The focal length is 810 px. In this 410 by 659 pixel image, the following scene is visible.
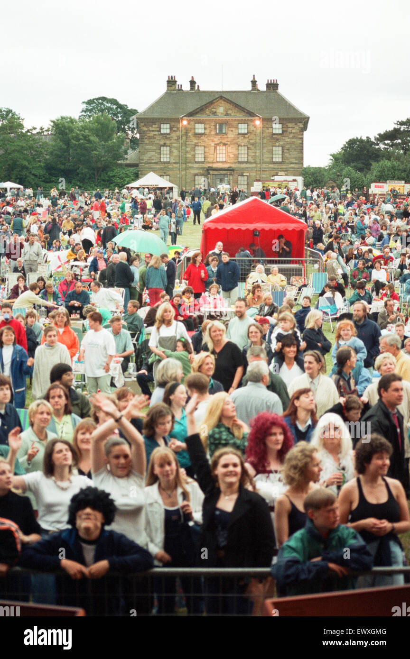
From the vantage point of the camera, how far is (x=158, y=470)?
4.71 m

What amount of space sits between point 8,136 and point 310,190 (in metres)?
25.6

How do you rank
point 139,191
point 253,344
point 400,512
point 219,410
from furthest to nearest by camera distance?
point 139,191
point 253,344
point 219,410
point 400,512

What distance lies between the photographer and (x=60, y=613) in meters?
3.80

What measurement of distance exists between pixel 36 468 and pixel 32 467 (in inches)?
1.1

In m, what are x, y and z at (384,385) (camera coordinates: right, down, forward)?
(1.37, 0.43, 6.20)

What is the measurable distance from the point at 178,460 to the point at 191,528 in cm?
104

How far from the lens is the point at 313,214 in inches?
1208

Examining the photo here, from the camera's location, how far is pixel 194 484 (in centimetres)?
510

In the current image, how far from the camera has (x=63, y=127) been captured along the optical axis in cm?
6712

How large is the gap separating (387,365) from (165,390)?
6.70ft

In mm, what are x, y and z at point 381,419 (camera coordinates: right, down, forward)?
(1348, 691, 6191)

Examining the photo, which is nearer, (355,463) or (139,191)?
(355,463)

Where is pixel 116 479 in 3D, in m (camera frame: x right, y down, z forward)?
(-0.52, 0.88, 4.72)

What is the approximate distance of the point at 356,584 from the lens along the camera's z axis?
4.12 meters

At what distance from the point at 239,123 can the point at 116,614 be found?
7435 centimetres

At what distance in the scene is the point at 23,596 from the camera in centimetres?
421

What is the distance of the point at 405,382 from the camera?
274 inches

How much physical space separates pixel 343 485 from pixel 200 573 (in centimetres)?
163

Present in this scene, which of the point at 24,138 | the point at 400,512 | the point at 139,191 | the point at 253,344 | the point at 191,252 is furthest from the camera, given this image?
the point at 24,138

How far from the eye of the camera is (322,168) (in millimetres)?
74188

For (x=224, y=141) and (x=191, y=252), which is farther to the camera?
(x=224, y=141)
